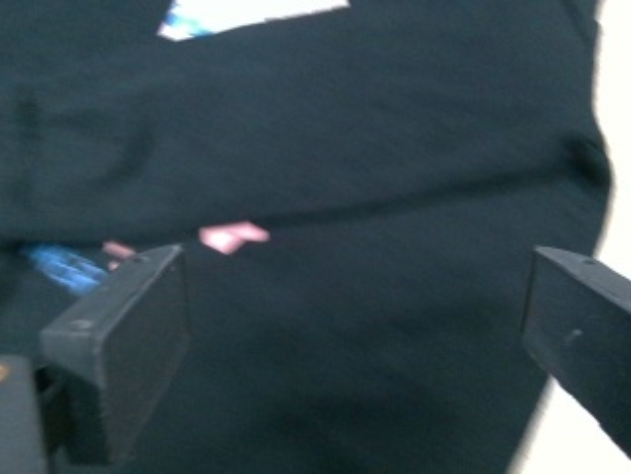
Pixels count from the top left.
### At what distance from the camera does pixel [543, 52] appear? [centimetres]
approximately 20.4 centimetres

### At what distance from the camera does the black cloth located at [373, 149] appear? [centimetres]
approximately 17.5 centimetres

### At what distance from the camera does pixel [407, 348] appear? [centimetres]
approximately 13.4 centimetres

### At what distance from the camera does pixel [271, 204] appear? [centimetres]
approximately 16.2 centimetres

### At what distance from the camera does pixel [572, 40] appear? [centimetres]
approximately 20.8 centimetres

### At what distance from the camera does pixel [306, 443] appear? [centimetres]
approximately 12.1 centimetres

